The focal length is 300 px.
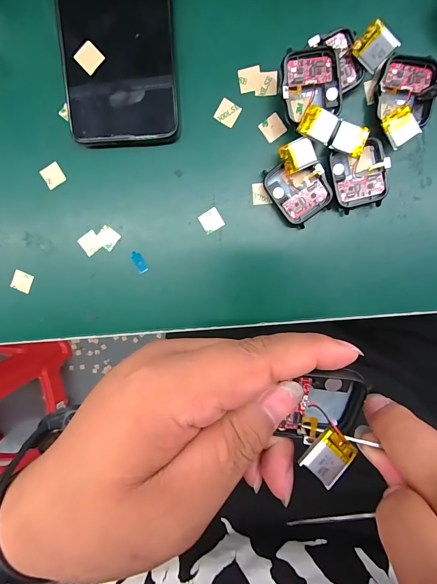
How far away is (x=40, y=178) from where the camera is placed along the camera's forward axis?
230 mm

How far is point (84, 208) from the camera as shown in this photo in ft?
0.764

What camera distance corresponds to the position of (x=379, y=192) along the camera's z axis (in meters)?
0.210

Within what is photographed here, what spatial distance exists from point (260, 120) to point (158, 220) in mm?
104

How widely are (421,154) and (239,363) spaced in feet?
0.696

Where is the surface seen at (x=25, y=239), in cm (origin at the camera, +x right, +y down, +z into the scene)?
(-15.1, -4.2, 23.7)

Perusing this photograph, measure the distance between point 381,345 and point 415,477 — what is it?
0.372m

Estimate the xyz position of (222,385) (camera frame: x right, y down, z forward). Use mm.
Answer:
(1, 33, 106)

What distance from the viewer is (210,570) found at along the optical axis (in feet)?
0.553

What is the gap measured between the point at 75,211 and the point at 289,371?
0.669 feet

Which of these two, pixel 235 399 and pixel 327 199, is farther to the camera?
pixel 327 199

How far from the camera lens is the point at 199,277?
23.7cm

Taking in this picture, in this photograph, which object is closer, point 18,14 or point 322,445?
point 322,445

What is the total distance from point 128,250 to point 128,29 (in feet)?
0.482

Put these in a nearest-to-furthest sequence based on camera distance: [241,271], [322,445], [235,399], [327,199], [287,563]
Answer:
1. [235,399]
2. [322,445]
3. [287,563]
4. [327,199]
5. [241,271]

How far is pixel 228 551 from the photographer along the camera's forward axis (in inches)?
7.05

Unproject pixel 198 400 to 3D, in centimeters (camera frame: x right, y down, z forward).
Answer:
(-0.7, 3.7, 10.3)

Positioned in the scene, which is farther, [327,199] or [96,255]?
[96,255]

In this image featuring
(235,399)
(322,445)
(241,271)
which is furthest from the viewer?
(241,271)

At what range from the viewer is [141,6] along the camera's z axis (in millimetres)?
197

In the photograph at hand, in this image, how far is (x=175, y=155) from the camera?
223 mm

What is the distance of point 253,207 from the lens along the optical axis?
226 millimetres

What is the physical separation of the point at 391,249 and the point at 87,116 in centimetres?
24.0
